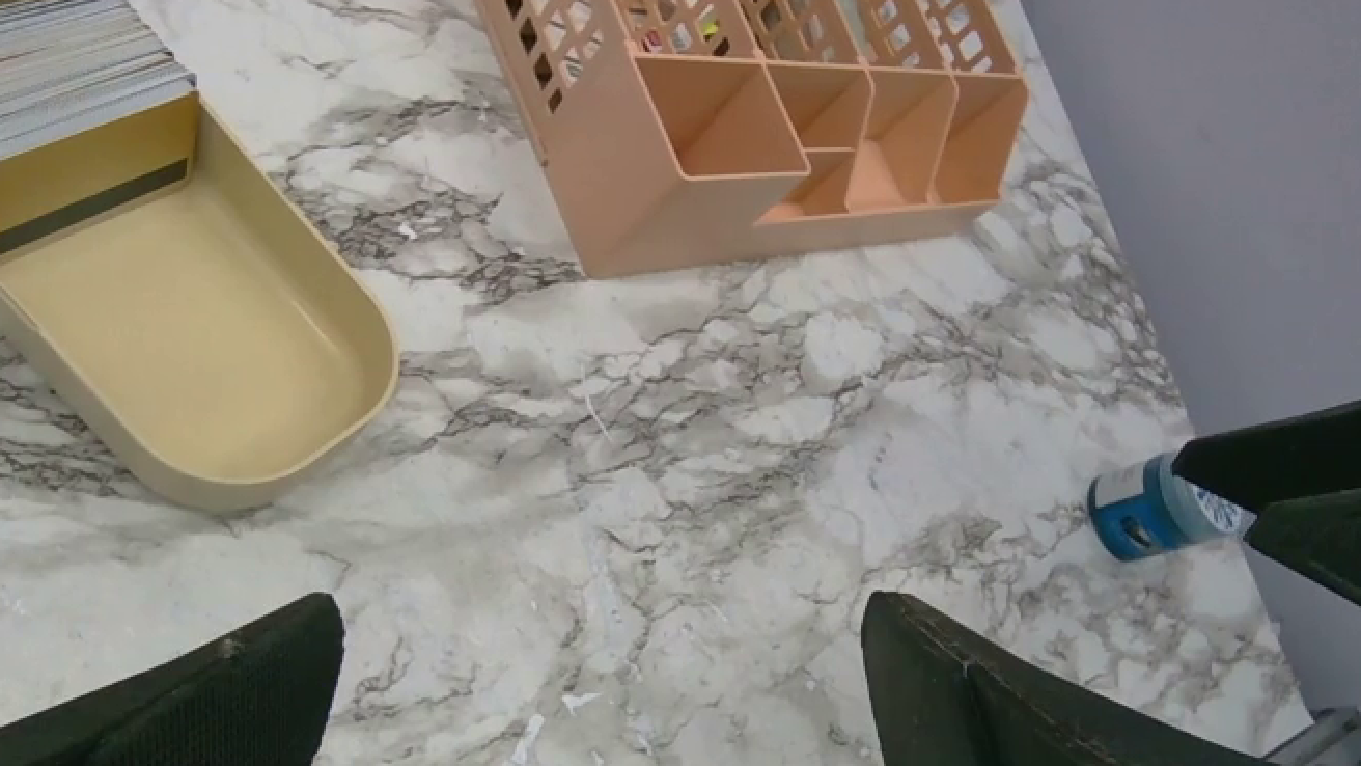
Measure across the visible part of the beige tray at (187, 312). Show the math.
Actual size: about 10.6 cm
Opposite edges: (9, 338), (231, 135)
Size in the image = sqrt((231 - 9)^2 + (338 - 135)^2) = 301 px
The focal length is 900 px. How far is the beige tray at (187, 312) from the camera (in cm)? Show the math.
Depth = focal length * actual size / size in the image = 900 * 10.6 / 301 = 31.7 cm
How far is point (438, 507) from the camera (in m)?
0.377
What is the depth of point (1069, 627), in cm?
57.3
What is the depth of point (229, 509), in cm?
33.3
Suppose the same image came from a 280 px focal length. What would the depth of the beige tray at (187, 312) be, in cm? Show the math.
Depth = focal length * actual size / size in the image = 280 * 10.6 / 301 = 9.9 cm
